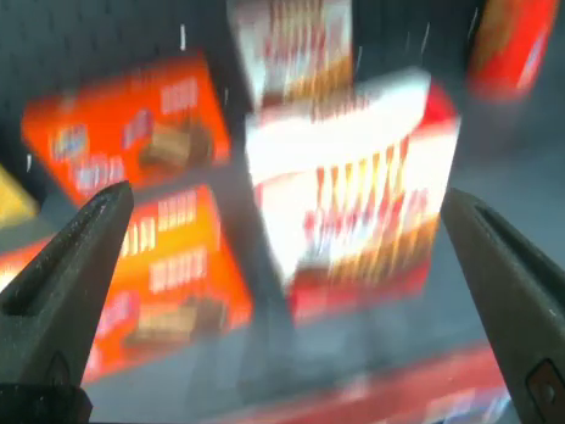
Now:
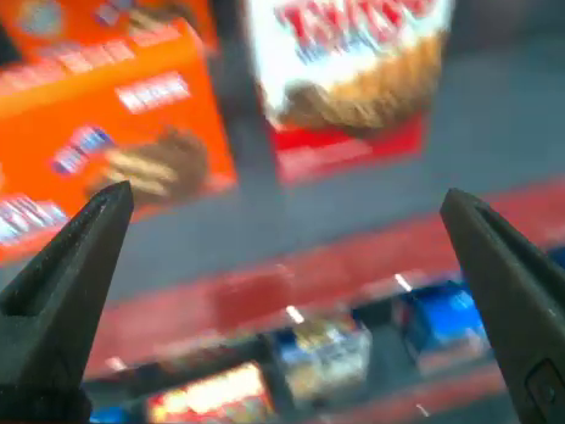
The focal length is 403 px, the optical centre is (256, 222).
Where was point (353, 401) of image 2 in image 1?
out of view
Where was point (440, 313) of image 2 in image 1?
hidden
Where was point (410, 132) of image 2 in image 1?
[415, 275]
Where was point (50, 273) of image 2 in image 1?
on the gripper
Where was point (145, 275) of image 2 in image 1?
[171, 415]
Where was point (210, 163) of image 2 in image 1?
[228, 307]
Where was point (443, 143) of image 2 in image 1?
[447, 277]
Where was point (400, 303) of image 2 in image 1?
hidden
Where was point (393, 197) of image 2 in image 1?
[399, 340]
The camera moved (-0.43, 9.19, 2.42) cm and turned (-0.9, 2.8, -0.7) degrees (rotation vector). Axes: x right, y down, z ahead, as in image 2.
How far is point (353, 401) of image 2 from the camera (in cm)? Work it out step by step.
Same point in image 1: out of view, so can't triangulate
Estimated depth ≈ 57.5 cm
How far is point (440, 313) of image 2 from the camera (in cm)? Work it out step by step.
Same point in image 1: hidden, so can't triangulate
Estimated depth ≈ 50.6 cm
